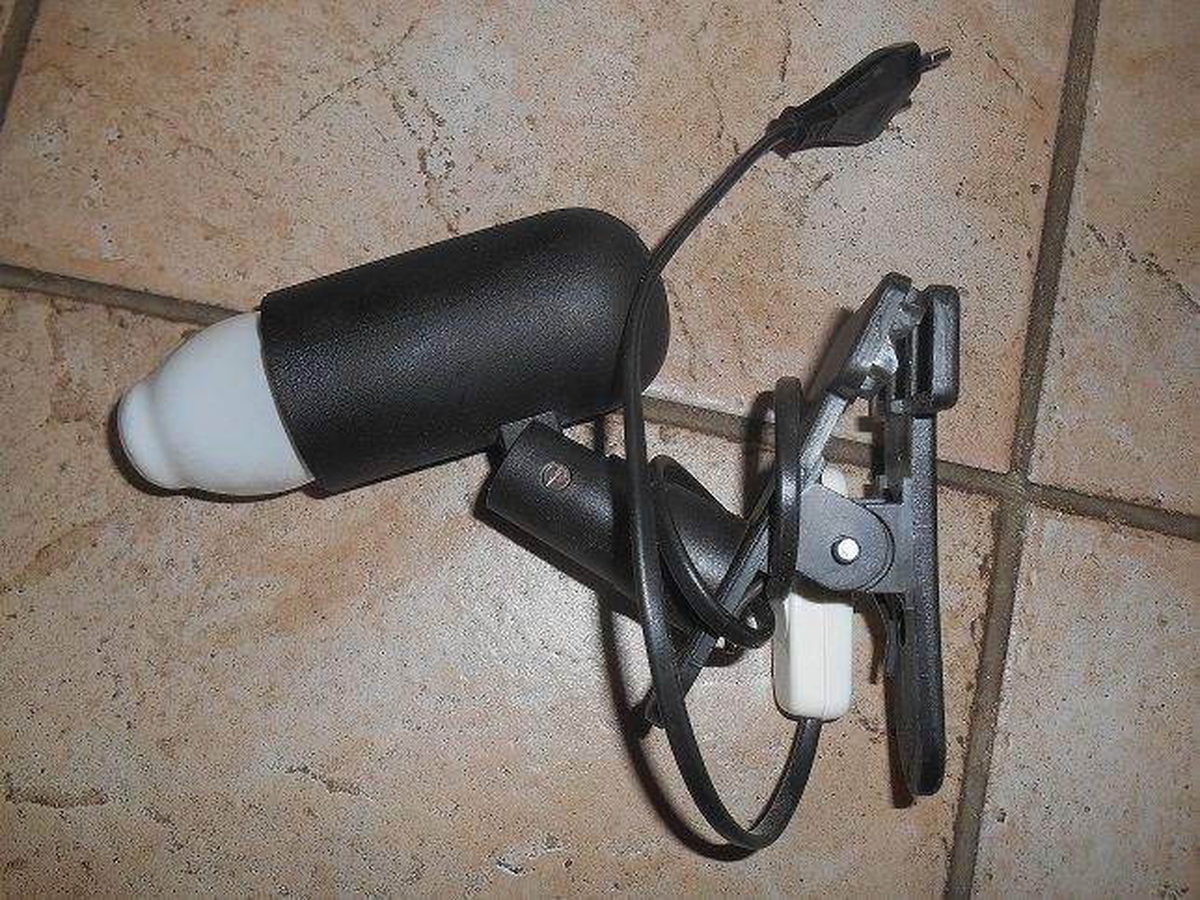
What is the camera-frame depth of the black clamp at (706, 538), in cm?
24.4
